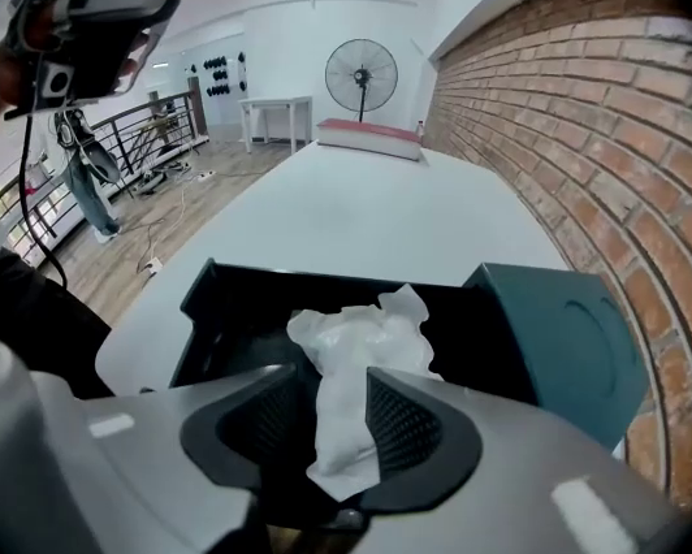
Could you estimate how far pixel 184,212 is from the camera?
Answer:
About 1320 millimeters.
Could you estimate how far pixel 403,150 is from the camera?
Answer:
About 437 millimeters.
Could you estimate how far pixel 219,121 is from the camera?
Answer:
About 2408 millimeters.
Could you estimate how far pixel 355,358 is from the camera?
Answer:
About 120 millimeters.
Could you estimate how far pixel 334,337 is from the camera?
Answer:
About 118 millimeters.
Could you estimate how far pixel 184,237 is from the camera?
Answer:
About 1149 millimeters.
